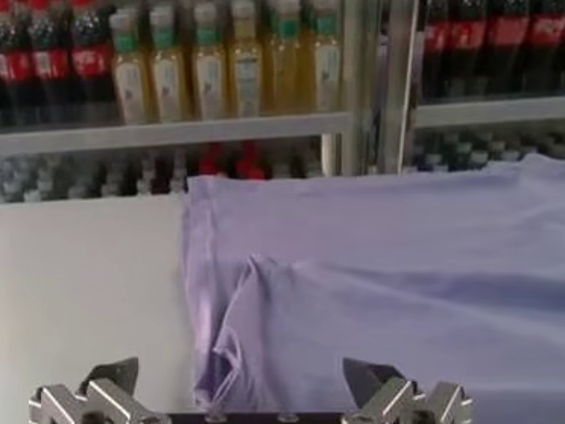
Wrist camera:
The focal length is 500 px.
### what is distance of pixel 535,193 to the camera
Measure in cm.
45

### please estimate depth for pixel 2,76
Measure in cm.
87

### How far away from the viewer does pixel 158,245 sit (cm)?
37

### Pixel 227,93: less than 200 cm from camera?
yep

